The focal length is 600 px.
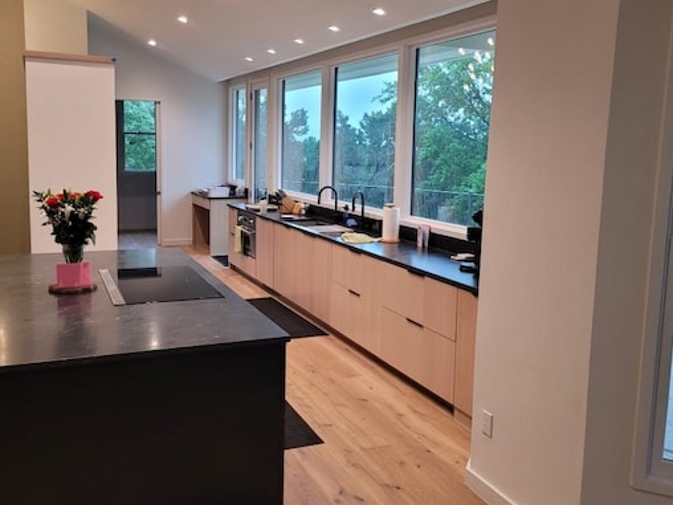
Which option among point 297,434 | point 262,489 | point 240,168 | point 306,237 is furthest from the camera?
point 240,168

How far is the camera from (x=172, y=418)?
221 cm

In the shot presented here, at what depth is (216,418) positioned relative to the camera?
2284 millimetres

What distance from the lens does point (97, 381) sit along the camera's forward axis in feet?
6.83

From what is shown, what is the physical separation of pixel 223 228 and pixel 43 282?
17.3 feet

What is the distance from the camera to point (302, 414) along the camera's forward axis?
3.53m

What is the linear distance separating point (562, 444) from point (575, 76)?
1.33 metres

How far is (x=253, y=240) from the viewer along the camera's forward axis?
6582 millimetres

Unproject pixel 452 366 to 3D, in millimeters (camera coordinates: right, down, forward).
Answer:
(644, 634, 3400)

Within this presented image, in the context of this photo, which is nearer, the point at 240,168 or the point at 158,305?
the point at 158,305

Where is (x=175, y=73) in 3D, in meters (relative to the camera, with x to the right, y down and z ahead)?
(-2.35, -2.61, 8.58)

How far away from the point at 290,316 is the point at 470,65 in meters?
2.66

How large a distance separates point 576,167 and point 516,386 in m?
0.91

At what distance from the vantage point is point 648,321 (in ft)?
6.76

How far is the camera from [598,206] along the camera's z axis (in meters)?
2.06

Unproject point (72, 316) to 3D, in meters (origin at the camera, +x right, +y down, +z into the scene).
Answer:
(-1.08, 0.26, 2.40)

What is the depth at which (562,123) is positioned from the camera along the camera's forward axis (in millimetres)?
2196

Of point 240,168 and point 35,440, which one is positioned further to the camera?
point 240,168

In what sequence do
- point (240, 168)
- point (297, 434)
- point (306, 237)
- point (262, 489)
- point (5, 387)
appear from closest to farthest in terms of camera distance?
point (5, 387)
point (262, 489)
point (297, 434)
point (306, 237)
point (240, 168)

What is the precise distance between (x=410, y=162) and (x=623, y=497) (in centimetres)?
316

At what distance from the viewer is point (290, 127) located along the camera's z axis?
23.7 feet

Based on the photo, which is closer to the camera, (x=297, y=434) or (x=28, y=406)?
(x=28, y=406)

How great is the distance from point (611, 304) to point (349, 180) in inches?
157
